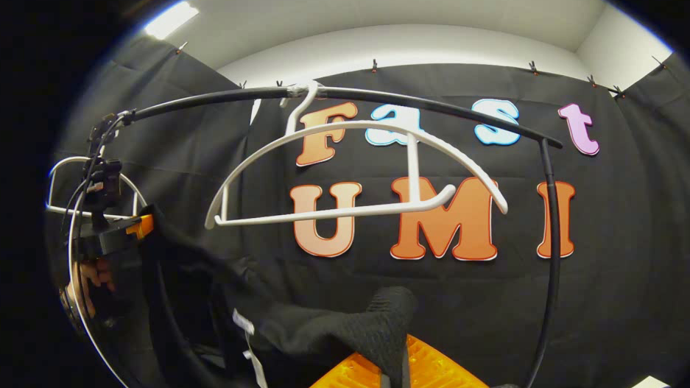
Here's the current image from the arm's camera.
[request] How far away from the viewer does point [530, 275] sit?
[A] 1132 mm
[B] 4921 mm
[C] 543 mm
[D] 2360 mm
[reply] [C] 543 mm
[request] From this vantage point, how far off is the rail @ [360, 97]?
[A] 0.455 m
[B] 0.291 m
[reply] [B] 0.291 m
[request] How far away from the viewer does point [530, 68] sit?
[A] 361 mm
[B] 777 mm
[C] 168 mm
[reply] [B] 777 mm
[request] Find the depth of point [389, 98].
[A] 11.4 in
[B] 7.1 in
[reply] [A] 11.4 in
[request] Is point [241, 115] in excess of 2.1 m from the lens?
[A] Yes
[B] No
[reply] [B] No
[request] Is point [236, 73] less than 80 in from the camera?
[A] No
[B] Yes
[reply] [B] Yes
